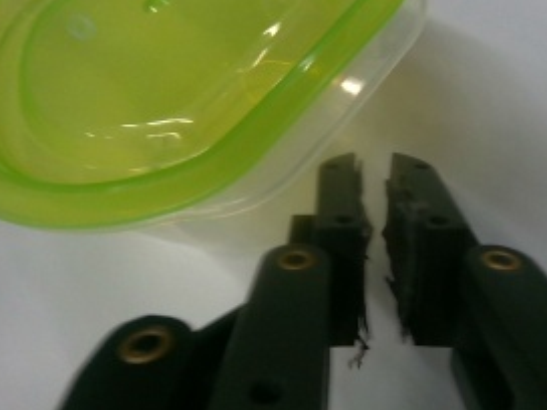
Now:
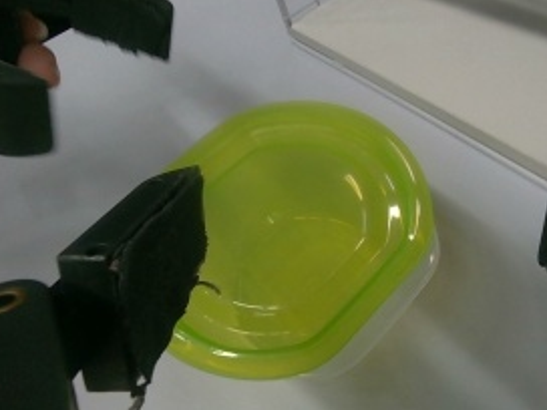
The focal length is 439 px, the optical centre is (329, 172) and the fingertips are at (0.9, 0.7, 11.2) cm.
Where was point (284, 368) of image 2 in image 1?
[145, 206]
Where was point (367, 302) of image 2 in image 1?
[297, 90]
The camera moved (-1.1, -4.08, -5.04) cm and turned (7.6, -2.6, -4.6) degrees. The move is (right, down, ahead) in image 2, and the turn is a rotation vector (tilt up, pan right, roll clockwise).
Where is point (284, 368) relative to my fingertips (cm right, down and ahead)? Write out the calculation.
Match in image 1: (145, 206)
Lens distortion: small
Corrected for the turn = (145, 206) rotated by (-7.6, 2.6, 4.6) degrees = (161, 250)
Shift in x = 161 − 284 = -123 px
Pixels from centre = 161 − 329 = -168 px
Depth = (focal length × move right − pixels from centre × move ahead) ÷ shift = (439 × (-1.1) − (-168) × (-5.04)) ÷ (-123) = (-482.9 − 846.72) ÷ (-123) = -1329.62 ÷ (-123) = 10.8 cm
Right of the camera = (x − centre x) × depth ÷ focal length = (284 − 329) × 10.8 ÷ 439 = -1.1 cm
Down from the camera = (y − centre y) × depth ÷ focal length = (368 − 172) × 10.8 ÷ 439 = 4.8 cm
From the fingertips = (right, down, depth) − fingertips = (-1.1, 4.8, 10.8) − (0.9, 0.7, 11.2) = (-2.0, 4.1, -0.4) cm
Between the fingers? no
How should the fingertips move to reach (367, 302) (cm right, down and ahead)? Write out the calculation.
Match in image 1: (297, 90)
Lens distortion: small
Corrected for the turn = (297, 90) rotated by (-7.6, 2.6, 4.6) degrees = (322, 148)
Shift in y = 148 − 302 = -154 px
Pixels from centre = 148 − 172 = -24 px
Depth = (focal length × move down − pixels from centre × move ahead) ÷ shift = (439 × (-4.08) − (-24) × (-5.04)) ÷ (-154) = (-1791.12 − 120.96) ÷ (-154) = -1912.08 ÷ (-154) = 12.4 cm
Right of the camera = (x − centre x) × depth ÷ focal length = (367 − 329) × 12.4 ÷ 439 = 1.1 cm
Down from the camera = (y − centre y) × depth ÷ focal length = (302 − 172) × 12.4 ÷ 439 = 3.7 cm
From the fingertips = (right, down, depth) − fingertips = (1.1, 3.7, 12.4) − (0.9, 0.7, 11.2) = (0.2, 3.0, 1.2) cm
Between the fingers? no
